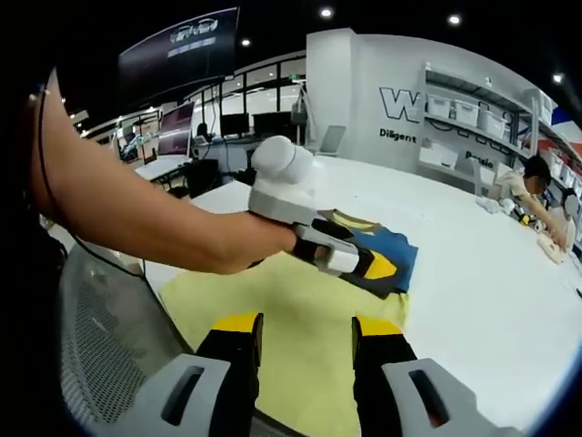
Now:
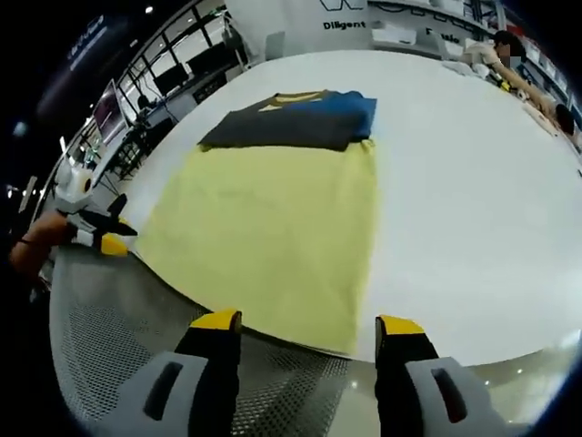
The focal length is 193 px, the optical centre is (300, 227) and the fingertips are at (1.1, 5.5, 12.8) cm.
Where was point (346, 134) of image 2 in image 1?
[389, 283]
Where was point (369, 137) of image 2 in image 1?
[407, 292]
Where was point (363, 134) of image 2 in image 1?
[402, 287]
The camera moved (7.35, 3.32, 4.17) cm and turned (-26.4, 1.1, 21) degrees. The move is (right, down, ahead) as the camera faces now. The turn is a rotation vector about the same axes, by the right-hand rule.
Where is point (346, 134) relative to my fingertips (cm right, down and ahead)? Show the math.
Match in image 1: (389, 283)
Lens distortion: too large to triangulate
Estimated depth ~ 23.8 cm
Right of the camera ~ 6.3 cm
Down from the camera ~ -12.9 cm
Offset = (right, down, depth) - fingertips = (6.3, -12.9, 23.8) - (1.1, 5.5, 12.8) = (5.2, -18.4, 11.0) cm
Between the fingers? no
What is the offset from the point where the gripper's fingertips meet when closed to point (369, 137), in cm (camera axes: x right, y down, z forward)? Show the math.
Match in image 1: (407, 292)
Lens distortion: too large to triangulate
Estimated depth ~ 22.1 cm
Right of the camera ~ 9.0 cm
Down from the camera ~ -11.8 cm
Offset = (right, down, depth) - fingertips = (9.0, -11.8, 22.1) - (1.1, 5.5, 12.8) = (7.9, -17.3, 9.3) cm
Between the fingers? no
